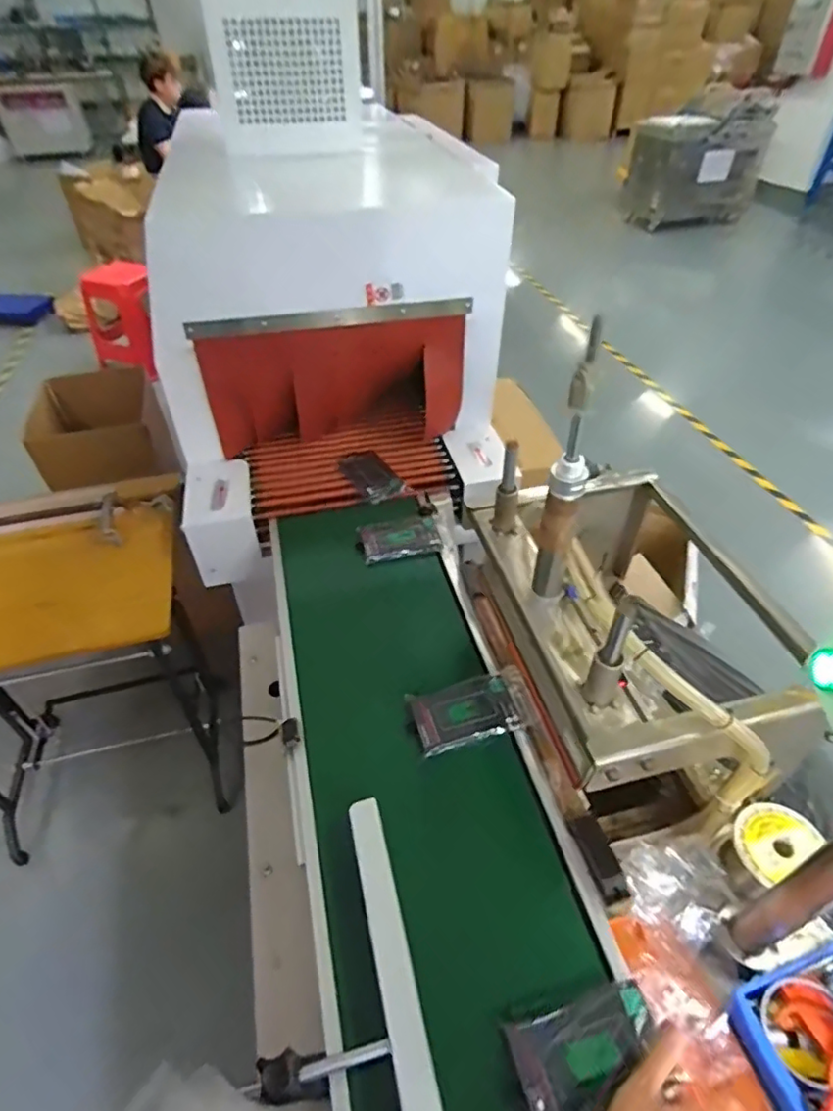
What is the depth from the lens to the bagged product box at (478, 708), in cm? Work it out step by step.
Edge pixels: (413, 730), (528, 694)
Physical span across the line of sight ≈ 16.4 cm
Apparent span = √((528 − 413)² + (730 − 694)²) = 121 px
Focal length ≈ 580 px
Distance = focal length × physical span / apparent span = 580 × 16.4 / 121 = 78.6 cm
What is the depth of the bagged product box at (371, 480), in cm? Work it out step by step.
Edge pixels: (350, 454), (391, 498)
Physical span across the line of sight ≈ 12.3 cm
Apparent span = √((391 − 350)² + (498 − 454)²) = 60 px
Distance = focal length × physical span / apparent span = 580 × 12.3 / 60 = 118.9 cm
